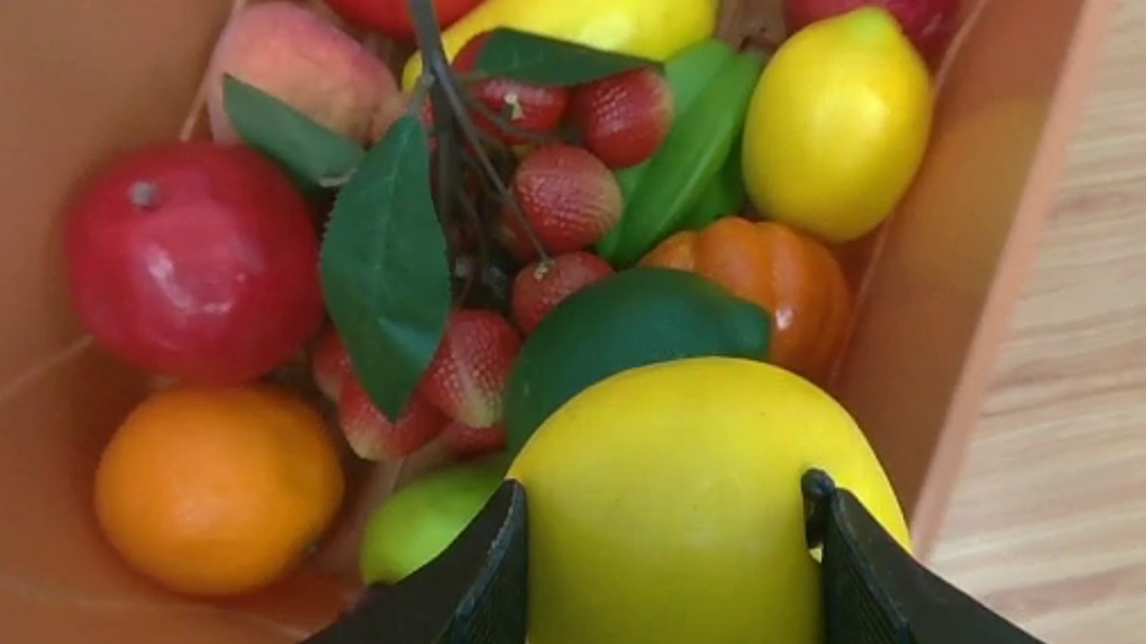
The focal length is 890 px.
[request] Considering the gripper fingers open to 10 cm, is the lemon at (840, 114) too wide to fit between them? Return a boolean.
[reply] false
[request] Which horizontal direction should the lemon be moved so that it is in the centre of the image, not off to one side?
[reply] left
